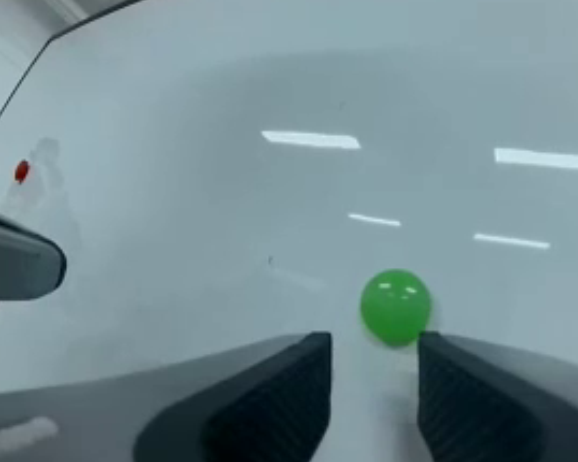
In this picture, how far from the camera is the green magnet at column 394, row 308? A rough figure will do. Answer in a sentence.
It's roughly 13 cm from the lens.
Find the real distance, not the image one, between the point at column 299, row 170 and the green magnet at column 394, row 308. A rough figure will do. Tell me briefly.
Close to 9 cm.
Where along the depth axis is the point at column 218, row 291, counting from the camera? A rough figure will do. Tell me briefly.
18 cm.
